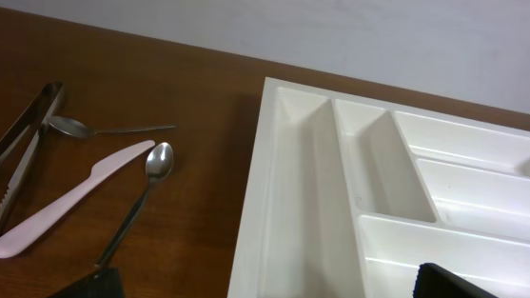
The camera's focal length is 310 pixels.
If the pink knife at column 21, row 236 were slid straight up to the top edge of the photo, would it still be in the right half?
A) no
B) yes
A) no
Which side of the pink knife at column 21, row 236, right or left from the camera's view, is farther from the spoon at column 159, row 163 for a hand to reach in?
A) right
B) left
B) left
Suppose two copies of the spoon at column 159, row 163 slid sideways at the same speed in opposite directions. Which way, right or left, is the one that exits the photo first going?
A) right
B) left
B) left
